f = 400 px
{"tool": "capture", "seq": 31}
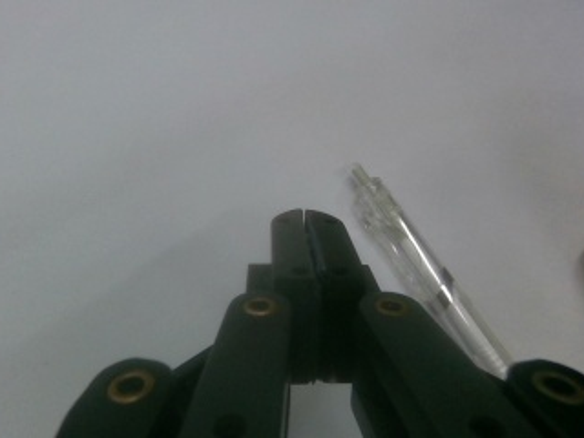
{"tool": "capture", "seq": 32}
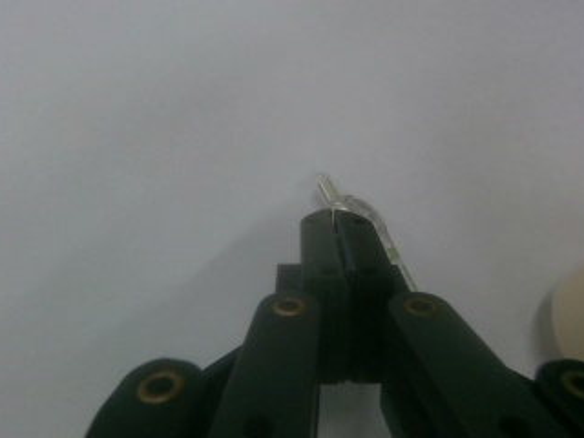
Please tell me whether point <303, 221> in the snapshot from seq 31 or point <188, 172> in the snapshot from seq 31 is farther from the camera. Point <188, 172> in the snapshot from seq 31
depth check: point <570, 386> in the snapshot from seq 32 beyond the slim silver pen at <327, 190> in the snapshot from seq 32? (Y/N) N
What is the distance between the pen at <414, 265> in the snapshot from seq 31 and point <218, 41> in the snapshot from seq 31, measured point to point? 6.0 inches
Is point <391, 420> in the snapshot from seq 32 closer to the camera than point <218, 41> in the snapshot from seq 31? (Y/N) Y
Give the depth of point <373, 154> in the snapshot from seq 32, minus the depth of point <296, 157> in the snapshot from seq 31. -1.4 inches
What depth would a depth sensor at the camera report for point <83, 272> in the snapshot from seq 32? 4.1 inches
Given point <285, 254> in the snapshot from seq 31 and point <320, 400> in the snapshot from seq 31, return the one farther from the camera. Point <320, 400> in the snapshot from seq 31
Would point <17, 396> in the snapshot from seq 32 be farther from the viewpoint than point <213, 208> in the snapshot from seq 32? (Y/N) N
